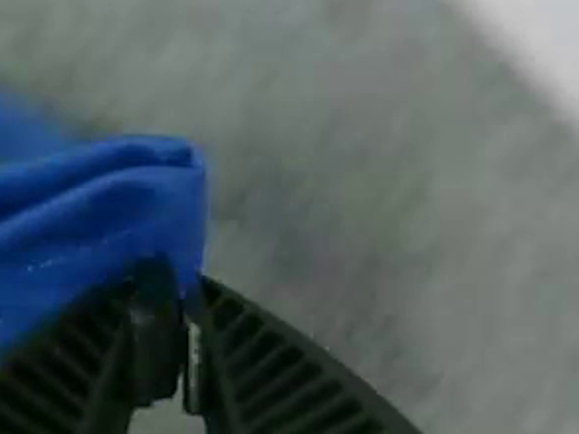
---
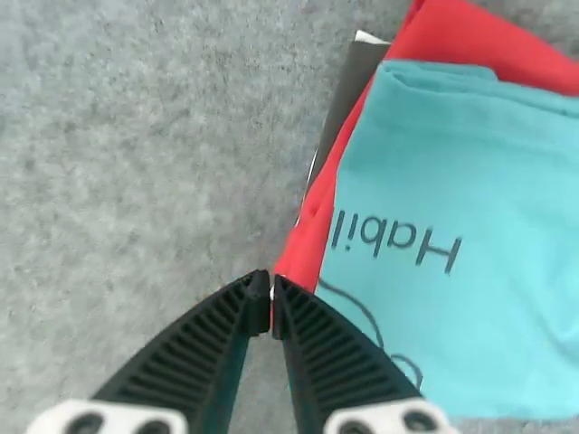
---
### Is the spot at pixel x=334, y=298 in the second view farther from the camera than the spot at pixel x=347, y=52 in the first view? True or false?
False

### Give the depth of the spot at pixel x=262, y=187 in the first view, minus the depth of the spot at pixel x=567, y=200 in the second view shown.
15.8 cm

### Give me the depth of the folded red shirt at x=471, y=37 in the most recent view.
Approx. 17.2 cm

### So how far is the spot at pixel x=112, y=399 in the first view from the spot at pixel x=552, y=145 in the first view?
Approx. 33.9 cm

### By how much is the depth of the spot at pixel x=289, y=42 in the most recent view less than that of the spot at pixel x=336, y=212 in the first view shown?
12.1 cm

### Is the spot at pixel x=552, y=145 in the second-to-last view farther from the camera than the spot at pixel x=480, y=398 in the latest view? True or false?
True

